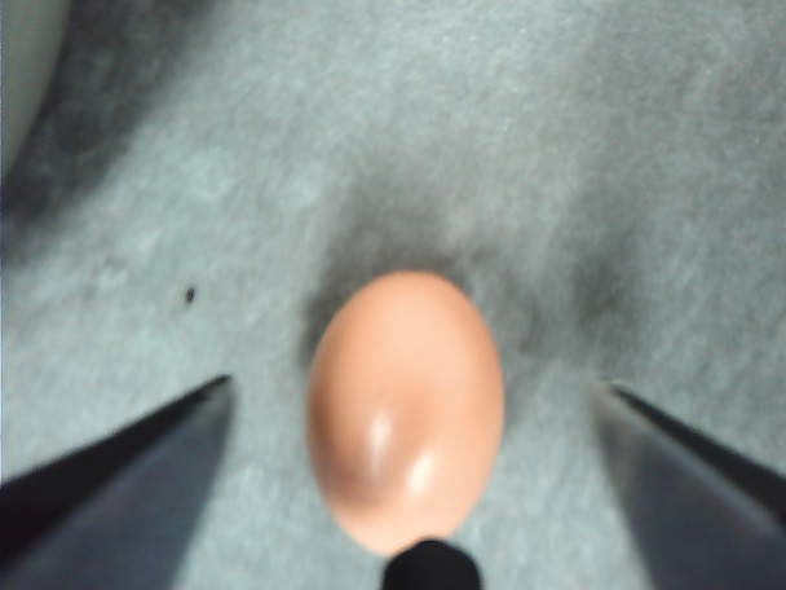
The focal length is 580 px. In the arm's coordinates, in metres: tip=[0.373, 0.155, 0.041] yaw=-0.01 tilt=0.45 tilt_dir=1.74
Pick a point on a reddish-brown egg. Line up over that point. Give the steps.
Reddish-brown egg: pixel (403, 410)
Going straight down, the gripper lands at: (428, 417)
Gap right in the picture ≈ -0.004 m
Gap up in the picture ≈ 0.003 m
Picture right, in the arm's axes = (cos(yaw), sin(yaw)) = (cos(-0.01), sin(-0.01)) = (1.000, -0.010)
Picture up, in the arm's axes = (-sin(yaw), cos(yaw)) = (0.010, 1.000)
Move = gap right × picture right + gap up × picture up = -0.004 × (1.000, -0.010) + 0.003 × (0.010, 1.000) = (-0.004, 0.003) m
Target = tip + move = (0.373, 0.155) + (-0.004, 0.003) = (0.369, 0.158) m
Distance to move = √((-0.004)² + 0.003²) = 0.005 m
Already lined up (within 0.02 m)? 0.005 < 0.02, so yes
